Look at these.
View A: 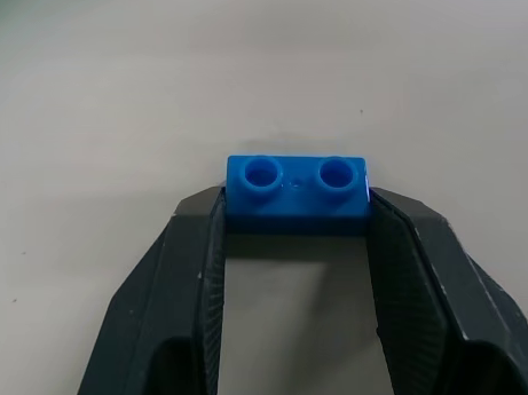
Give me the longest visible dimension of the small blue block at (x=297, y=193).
3.2cm.

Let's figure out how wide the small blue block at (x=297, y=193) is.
1.7cm.

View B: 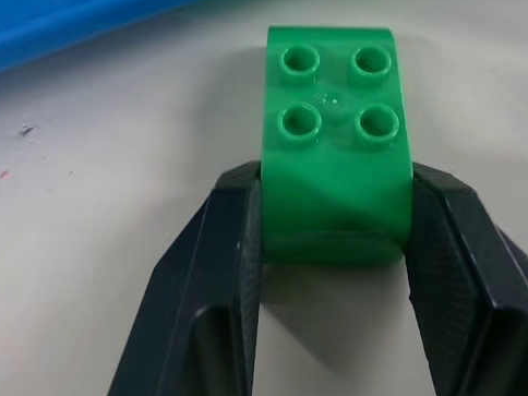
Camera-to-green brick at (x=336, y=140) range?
9.0cm.

